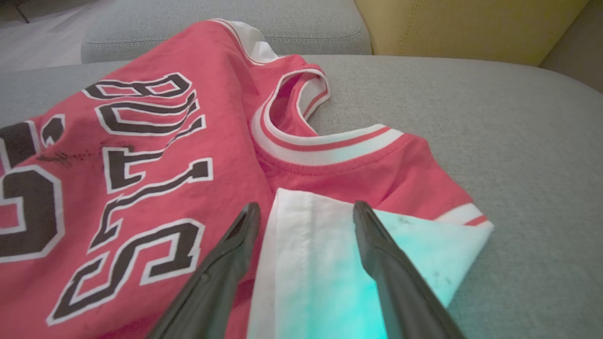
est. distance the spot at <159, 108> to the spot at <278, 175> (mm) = 80
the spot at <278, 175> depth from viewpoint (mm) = 137
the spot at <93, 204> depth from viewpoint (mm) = 108
